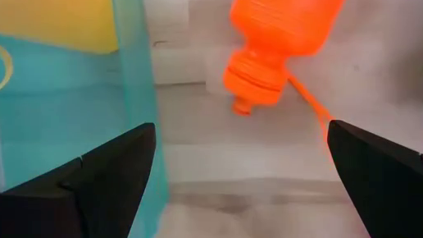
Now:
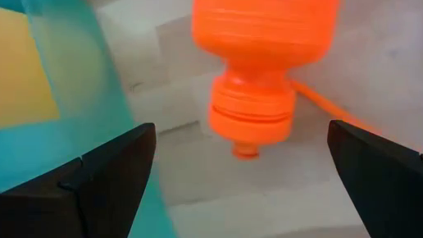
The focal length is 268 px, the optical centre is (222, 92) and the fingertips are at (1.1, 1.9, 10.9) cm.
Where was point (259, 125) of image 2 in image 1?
[261, 89]
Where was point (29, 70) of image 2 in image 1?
[93, 13]
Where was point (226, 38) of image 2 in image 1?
[255, 21]
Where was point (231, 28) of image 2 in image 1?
[263, 15]
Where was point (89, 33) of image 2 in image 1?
out of view
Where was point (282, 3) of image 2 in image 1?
[300, 9]
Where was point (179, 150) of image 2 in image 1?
[184, 101]
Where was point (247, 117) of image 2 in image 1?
[254, 81]
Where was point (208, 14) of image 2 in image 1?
[247, 1]
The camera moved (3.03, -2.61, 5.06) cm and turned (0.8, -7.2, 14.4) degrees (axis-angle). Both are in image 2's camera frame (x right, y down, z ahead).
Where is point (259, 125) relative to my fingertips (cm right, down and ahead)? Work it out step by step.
Same point in image 1: (261, 89)
Lens distortion: small
Corrected for the turn = (261, 89) rotated by (-0.8, 7.2, -14.4) degrees = (294, 79)
Disparity in y = 79 − 125 = -46 px
Pixels from centre = 79 − 92 = -13 px
Depth = (focal length × move down − pixels from centre × move ahead) / disparity = (268 × (-2.61) − (-13) × 5.06) / (-46) = (-699.48 − (-65.78)) / (-46) = -633.7 / (-46) = 13.8 cm
Right of the camera = (x − centre x) × depth / focal length = (259 − 222) × 13.8 / 268 = 1.9 cm
Down from the camera = (y − centre y) × depth / focal length = (125 − 92) × 13.8 / 268 = 1.7 cm
Offset = (right, down, depth) − fingertips = (1.9, 1.7, 13.8) − (1.1, 1.9, 10.9) = (0.8, -0.2, 2.9) cm
If I closed now, would that point be between the fingertips? no
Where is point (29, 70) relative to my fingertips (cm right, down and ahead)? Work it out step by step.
Same point in image 1: (93, 13)
Lens distortion: small
Corrected for the turn = (93, 13) rotated by (-0.8, 7.2, -14.4) degrees = (118, 50)
Disparity in x = 118 − 29 = 89 px
Pixels from centre = 118 − 222 = -104 px
Depth = (focal length × move right − pixels from centre × move ahead) / disparity = (268 × 3.03 − (-104) × 5.06) / 89 = (812.04 − (-526.24)) / 89 = 1338.28 / 89 = 15.0 cm
Right of the camera = (x − centre x) × depth / focal length = (29 − 222) × 15.0 / 268 = -10.8 cm
Down from the camera = (y − centre y) × depth / focal length = (70 − 92) × 15.0 / 268 = -1.2 cm
Offset = (right, down, depth) − fingertips = (-10.8, -1.2, 15.0) − (1.1, 1.9, 10.9) = (-11.9, -3.1, 4.1) cm
If I closed now, would that point be between the fingertips? no
